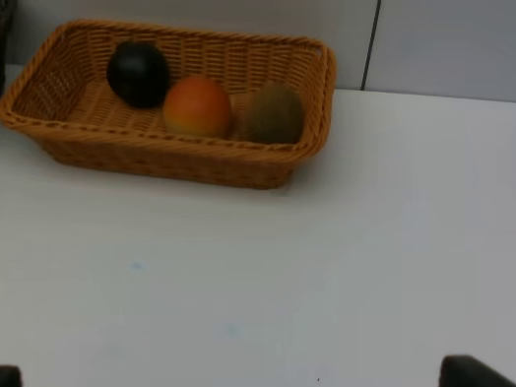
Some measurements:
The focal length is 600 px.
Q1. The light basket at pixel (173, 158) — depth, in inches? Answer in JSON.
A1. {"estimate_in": 20.7}

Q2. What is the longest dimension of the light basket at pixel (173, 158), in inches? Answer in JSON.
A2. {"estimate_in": 11.7}

